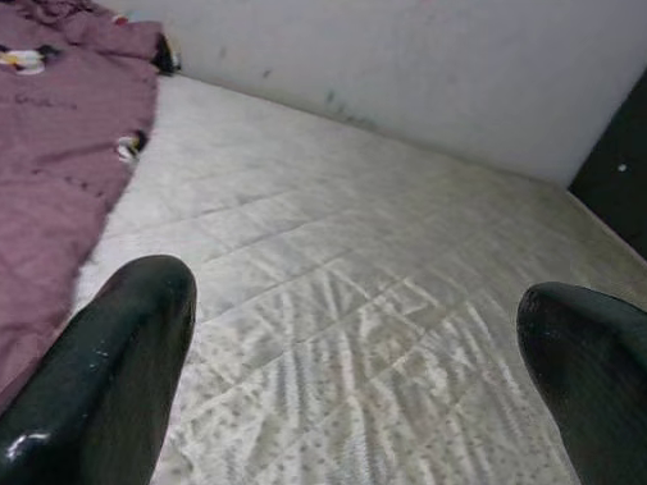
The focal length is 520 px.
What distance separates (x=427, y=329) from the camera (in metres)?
0.75

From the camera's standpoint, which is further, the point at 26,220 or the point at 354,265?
the point at 354,265

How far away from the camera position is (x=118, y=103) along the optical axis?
95.2 centimetres

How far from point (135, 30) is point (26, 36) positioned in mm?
227

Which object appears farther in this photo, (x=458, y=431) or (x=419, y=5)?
(x=419, y=5)

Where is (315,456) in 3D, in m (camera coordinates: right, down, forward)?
(-0.008, 0.214, 0.511)

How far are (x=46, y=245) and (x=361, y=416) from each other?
0.40 meters

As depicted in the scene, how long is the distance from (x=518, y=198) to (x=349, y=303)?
85.6cm

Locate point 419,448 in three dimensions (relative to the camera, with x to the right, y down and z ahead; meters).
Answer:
(0.105, 0.227, 0.560)

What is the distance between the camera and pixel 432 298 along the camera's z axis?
2.712ft

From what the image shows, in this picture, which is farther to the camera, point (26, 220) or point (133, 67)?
point (133, 67)

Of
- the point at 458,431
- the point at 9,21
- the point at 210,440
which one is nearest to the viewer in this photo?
the point at 210,440

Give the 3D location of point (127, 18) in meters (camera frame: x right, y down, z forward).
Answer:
(-0.456, -0.521, 1.223)

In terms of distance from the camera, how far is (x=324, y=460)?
1.672 ft

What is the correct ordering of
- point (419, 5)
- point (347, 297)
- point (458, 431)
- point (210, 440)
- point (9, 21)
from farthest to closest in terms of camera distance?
1. point (419, 5)
2. point (9, 21)
3. point (347, 297)
4. point (458, 431)
5. point (210, 440)

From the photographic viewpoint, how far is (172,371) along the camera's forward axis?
91mm

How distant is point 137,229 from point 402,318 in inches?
15.60

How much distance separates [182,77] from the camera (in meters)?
1.26

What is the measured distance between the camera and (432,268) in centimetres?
91.3

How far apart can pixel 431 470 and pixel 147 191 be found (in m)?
0.57

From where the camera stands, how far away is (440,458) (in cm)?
55.7

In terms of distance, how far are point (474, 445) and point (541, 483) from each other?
0.08 meters

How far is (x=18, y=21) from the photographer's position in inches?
41.01
